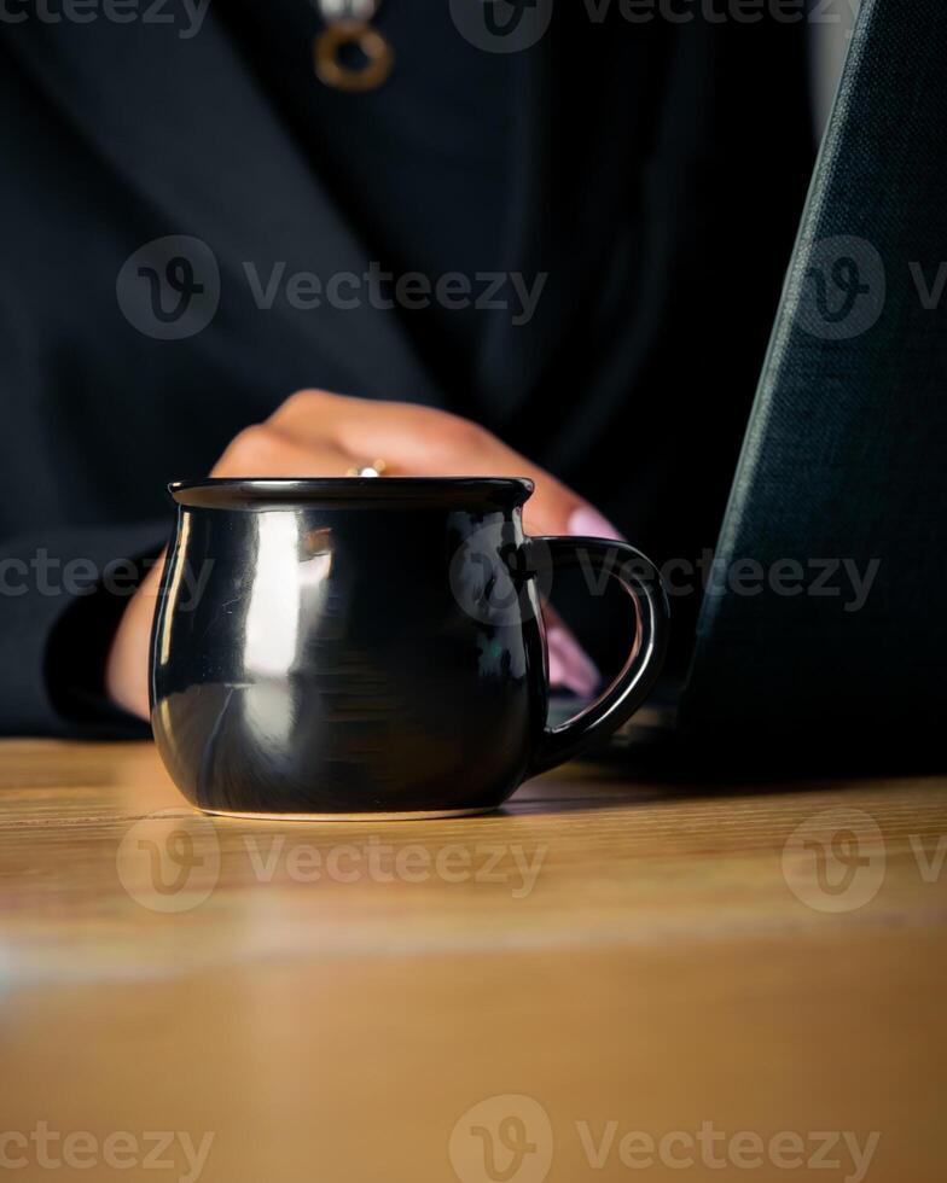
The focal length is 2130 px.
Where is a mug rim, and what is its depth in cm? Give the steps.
Location: (349, 491)
Endpoints: (168, 488), (530, 488)
Size in the image = 530 - 168 = 362 px
Actual size ≈ 7.7 cm
Distance from the camera = focal length · actual size / size in the image = 2130 · 7.7 / 362 = 45.3 cm
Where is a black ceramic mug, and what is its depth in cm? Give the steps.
Location: (372, 647)
Endpoints: (151, 654), (666, 633)
Size in the image = √((666 - 151)² + (654 - 633)²) = 515 px
Actual size ≈ 10.9 cm
Distance from the camera = focal length · actual size / size in the image = 2130 · 10.9 / 515 = 45.1 cm
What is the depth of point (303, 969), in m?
0.357
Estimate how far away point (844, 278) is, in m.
0.463
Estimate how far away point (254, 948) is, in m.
0.361
